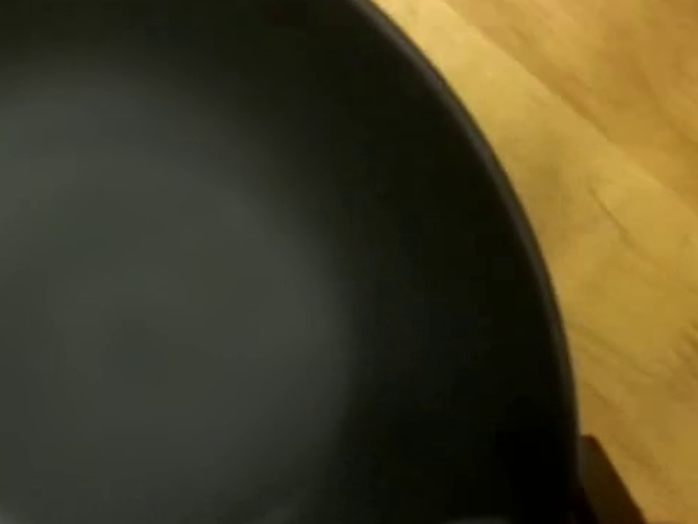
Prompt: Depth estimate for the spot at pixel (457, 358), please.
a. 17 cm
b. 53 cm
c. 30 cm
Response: a

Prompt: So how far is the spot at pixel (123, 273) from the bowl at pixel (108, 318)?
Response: 1 cm

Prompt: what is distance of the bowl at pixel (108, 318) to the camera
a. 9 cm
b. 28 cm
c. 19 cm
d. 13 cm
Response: c

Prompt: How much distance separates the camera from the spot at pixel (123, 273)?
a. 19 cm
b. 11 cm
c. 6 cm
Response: a

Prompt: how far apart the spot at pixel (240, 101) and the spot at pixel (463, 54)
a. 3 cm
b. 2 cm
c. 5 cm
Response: c

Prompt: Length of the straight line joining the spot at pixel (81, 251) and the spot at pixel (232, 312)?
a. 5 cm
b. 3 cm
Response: b

